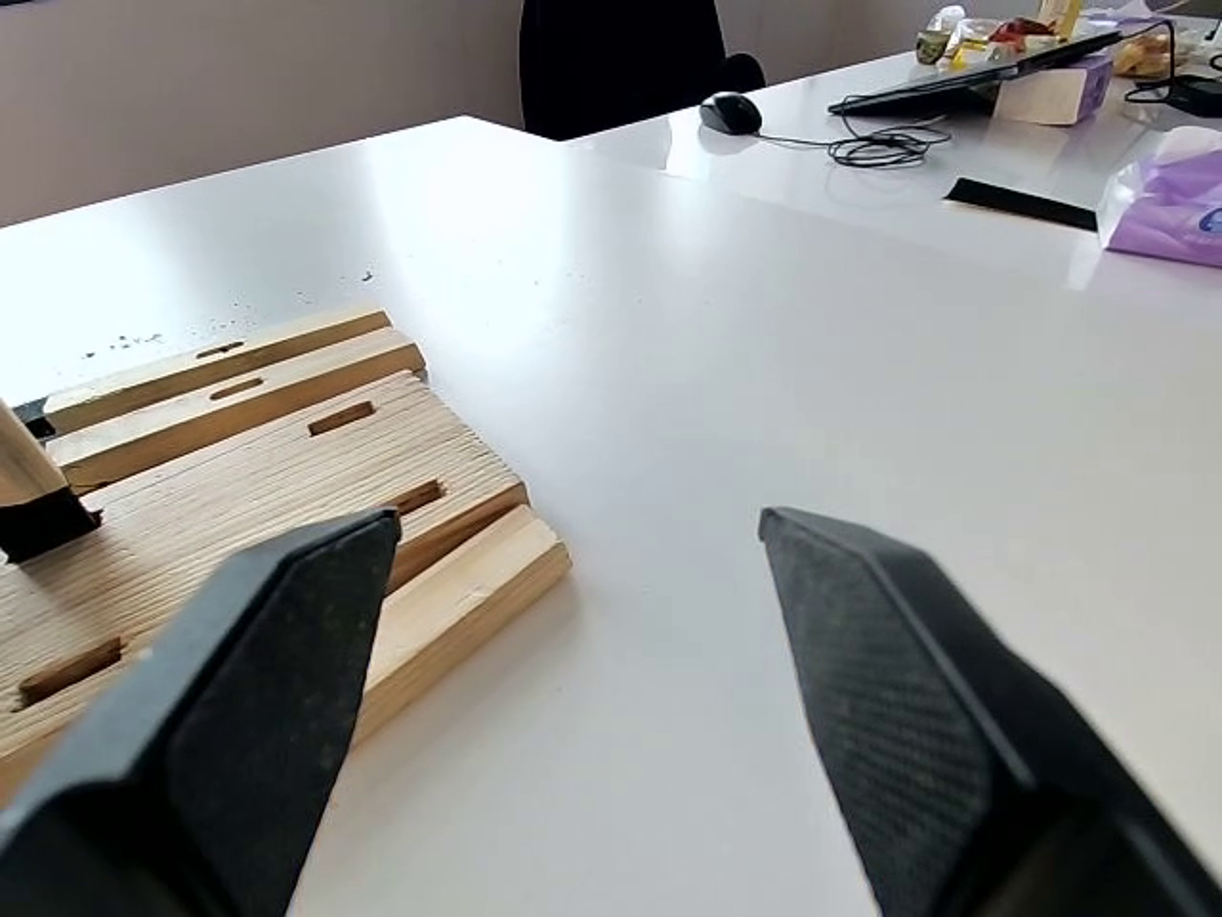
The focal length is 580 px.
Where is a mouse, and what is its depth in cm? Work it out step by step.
Pixel: (728, 113)
Edge pixels: (699, 113), (760, 113)
Apparent size = 760 − 699 = 61 px
Real size ≈ 8.3 cm
Distance from the camera = focal length × real size ÷ apparent size = 580 × 8.3 ÷ 61 = 78.9 cm
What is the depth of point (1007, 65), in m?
0.644
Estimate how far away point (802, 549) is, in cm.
8.8
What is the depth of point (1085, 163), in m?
0.609
